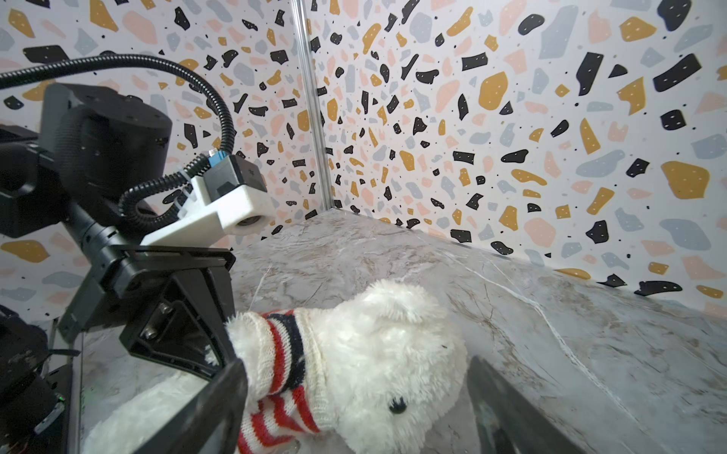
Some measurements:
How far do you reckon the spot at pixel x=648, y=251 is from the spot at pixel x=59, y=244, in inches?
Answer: Roughly 45.2 in.
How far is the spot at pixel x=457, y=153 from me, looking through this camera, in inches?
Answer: It's roughly 24.3 in from the lens.
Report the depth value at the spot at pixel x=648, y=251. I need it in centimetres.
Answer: 43.8 cm.
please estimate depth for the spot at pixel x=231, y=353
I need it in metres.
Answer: The camera is 0.171 m from the spot at pixel x=231, y=353.
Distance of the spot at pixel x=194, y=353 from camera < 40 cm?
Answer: yes
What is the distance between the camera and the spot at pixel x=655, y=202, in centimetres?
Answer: 41.6 cm or so.
